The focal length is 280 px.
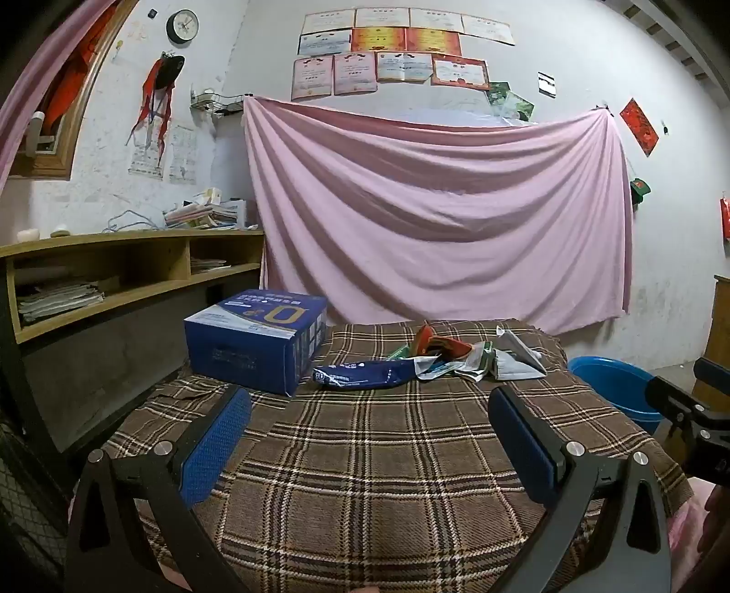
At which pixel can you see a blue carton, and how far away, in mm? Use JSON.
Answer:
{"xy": [258, 340], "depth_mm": 287}

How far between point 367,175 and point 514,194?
627 millimetres

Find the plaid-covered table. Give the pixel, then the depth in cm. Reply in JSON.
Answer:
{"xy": [365, 456], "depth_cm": 19.8}

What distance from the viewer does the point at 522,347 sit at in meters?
0.333

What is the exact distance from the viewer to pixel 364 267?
1067 millimetres

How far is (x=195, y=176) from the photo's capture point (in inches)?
40.09

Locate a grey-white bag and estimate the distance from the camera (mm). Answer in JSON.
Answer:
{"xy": [520, 358], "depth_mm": 337}

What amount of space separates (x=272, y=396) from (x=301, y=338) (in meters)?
0.078

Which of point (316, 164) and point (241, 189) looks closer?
point (316, 164)

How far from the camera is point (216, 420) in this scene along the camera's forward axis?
0.263 feet

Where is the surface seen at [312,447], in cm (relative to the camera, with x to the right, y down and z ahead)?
(-4.4, 11.5, 20.8)

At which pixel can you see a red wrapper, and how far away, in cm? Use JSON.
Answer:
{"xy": [438, 344], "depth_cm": 37.3}

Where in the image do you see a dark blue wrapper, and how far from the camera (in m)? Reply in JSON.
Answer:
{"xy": [365, 375], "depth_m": 0.317}

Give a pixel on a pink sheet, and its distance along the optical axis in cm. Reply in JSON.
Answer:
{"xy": [434, 219], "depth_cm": 104.7}

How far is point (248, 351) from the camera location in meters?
0.291

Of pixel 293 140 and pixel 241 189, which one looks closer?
pixel 293 140

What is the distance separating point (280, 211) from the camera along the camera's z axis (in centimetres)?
102.8

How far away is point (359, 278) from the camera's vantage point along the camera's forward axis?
3.541 feet

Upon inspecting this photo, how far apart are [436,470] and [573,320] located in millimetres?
1271

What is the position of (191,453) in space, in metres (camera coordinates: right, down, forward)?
(-0.051, 0.042, 0.062)

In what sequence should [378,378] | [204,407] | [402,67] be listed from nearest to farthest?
[204,407], [378,378], [402,67]

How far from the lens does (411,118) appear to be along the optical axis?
1.016 metres

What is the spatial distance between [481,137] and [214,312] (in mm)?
1177
